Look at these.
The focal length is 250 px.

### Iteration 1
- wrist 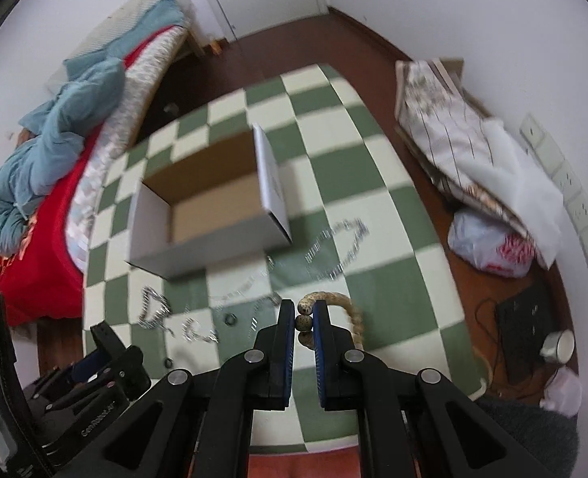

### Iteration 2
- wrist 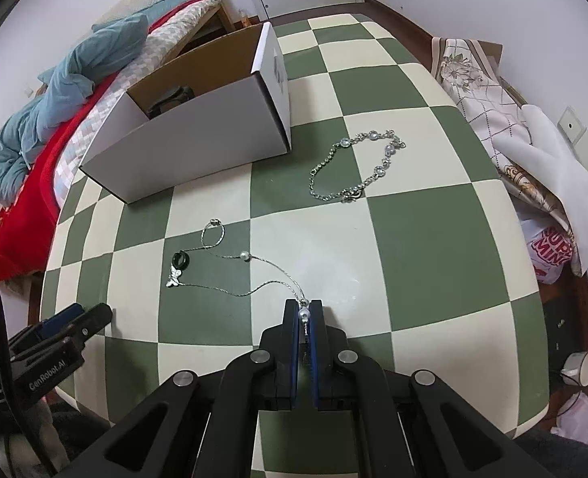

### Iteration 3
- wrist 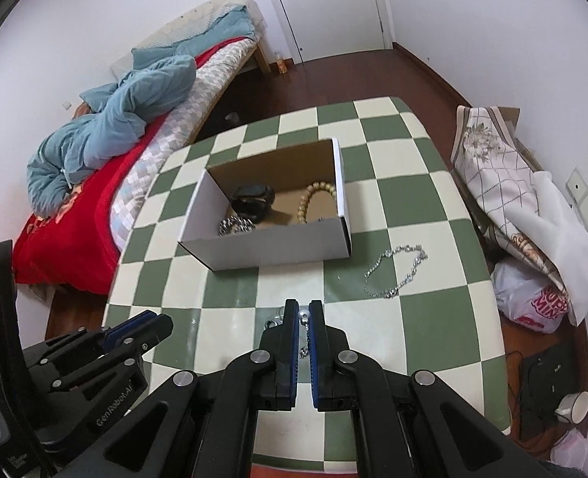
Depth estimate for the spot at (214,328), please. 267 mm
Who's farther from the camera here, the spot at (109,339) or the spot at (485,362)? the spot at (485,362)
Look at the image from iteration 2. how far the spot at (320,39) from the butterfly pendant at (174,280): 337 mm
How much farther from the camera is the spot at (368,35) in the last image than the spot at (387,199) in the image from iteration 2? 1465 mm
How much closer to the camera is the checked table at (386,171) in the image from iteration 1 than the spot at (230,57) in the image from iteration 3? 834 mm
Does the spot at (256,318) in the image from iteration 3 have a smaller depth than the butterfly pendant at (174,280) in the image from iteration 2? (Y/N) N
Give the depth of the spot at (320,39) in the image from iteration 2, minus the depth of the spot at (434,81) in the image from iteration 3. -925 mm
